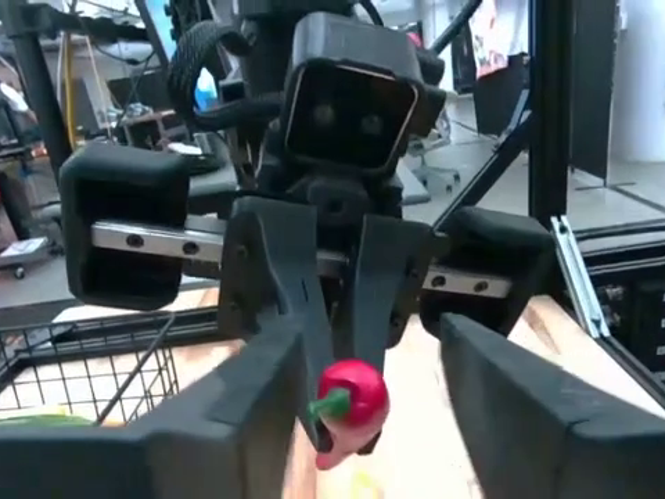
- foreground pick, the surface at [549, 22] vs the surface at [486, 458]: the surface at [486, 458]
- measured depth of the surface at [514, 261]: 7 inches
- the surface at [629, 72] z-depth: 136 inches
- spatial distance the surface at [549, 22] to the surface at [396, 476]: 19 inches
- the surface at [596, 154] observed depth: 139 inches
